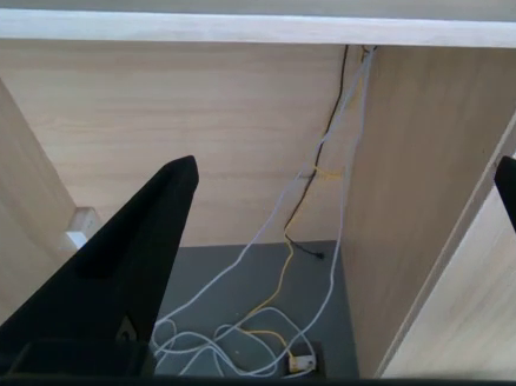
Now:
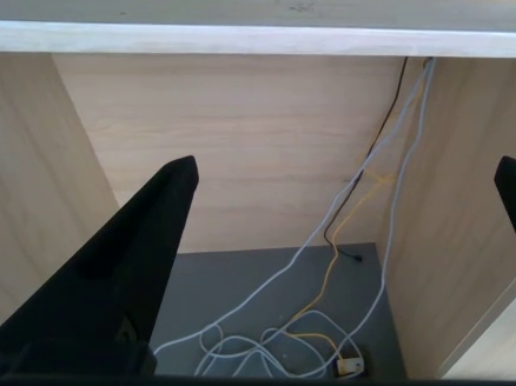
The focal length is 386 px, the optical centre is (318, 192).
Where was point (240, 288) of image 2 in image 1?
[198, 284]
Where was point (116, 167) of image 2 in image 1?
[63, 161]
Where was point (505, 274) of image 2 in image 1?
[422, 272]
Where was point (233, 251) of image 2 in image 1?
[194, 246]
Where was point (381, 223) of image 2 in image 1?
[341, 220]
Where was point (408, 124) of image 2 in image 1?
[354, 119]
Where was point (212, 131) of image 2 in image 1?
[156, 125]
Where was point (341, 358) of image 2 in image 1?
[291, 355]
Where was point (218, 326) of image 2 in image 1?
[172, 322]
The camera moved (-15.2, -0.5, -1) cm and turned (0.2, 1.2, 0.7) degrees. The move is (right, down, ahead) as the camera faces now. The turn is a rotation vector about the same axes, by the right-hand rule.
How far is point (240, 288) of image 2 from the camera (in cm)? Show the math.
In image 1: (198, 284)
Lens distortion: small
With the camera's turn undone = (198, 284) rotated by (-0.2, -1.2, -0.7) degrees = (190, 288)
Parallax in x = 190 − 240 = -50 px
Pixels from centre = 190 − 318 = -128 px
Depth = (focal length × move right − pixels from centre × move ahead) ÷ parallax = (386 × (-15.2) − (-128) × (-1)) ÷ (-50) = (-5867.2 − 128) ÷ (-50) = -5995.2 ÷ (-50) = 119.9 cm
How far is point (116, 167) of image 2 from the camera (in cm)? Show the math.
In image 1: (63, 161)
Lens distortion: small
With the camera's turn undone = (63, 161) rotated by (-0.2, -1.2, -0.7) degrees = (51, 165)
Parallax in x = 51 − 116 = -65 px
Pixels from centre = 51 − 318 = -267 px
Depth = (focal length × move right − pixels from centre × move ahead) ÷ parallax = (386 × (-15.2) − (-267) × (-1)) ÷ (-65) = (-5867.2 − 267) ÷ (-65) = -6134.2 ÷ (-65) = 94.4 cm
